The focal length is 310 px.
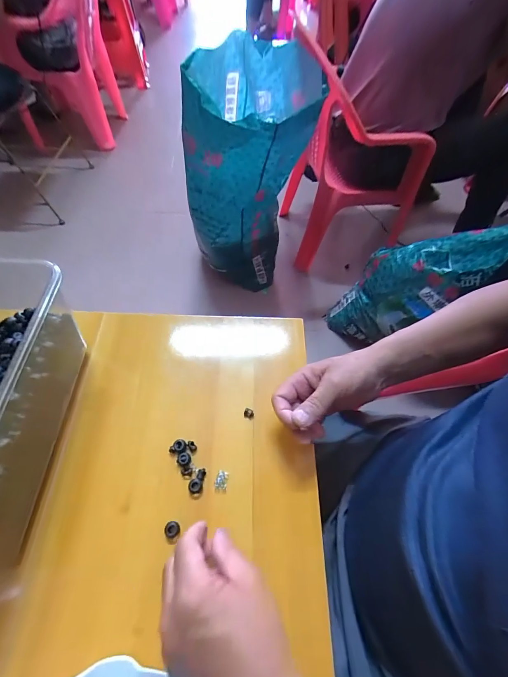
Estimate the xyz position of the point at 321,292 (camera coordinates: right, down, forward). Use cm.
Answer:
(25.2, -17.3, 117.1)

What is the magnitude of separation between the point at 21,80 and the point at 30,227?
559 mm

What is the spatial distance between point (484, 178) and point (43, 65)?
5.708 ft

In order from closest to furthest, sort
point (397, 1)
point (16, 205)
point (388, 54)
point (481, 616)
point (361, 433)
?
point (481, 616) → point (361, 433) → point (397, 1) → point (388, 54) → point (16, 205)

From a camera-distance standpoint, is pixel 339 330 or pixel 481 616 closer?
pixel 481 616

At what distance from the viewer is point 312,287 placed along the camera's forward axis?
1.173 metres

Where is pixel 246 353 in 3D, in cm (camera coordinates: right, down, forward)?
(-1.2, 2.3, 47.1)

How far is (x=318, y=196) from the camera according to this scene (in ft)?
3.342

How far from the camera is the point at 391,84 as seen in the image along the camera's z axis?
781 mm

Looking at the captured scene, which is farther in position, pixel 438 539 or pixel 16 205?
pixel 16 205

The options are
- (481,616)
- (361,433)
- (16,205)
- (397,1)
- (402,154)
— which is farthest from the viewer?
(16,205)

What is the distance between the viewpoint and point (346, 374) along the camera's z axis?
0.326m

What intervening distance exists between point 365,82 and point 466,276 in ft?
1.839

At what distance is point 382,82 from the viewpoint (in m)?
0.787

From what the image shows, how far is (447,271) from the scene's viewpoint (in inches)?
28.21

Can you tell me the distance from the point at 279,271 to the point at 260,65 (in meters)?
0.593

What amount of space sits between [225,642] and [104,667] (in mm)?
140

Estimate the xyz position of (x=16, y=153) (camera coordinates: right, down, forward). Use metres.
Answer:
(-1.146, -0.891, 1.504)

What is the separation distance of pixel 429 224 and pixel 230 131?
1.011 meters

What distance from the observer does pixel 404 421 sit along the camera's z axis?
480mm

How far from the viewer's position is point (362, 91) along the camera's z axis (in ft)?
2.655

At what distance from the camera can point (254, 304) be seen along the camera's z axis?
47.35 inches

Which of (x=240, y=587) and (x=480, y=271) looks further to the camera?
(x=480, y=271)
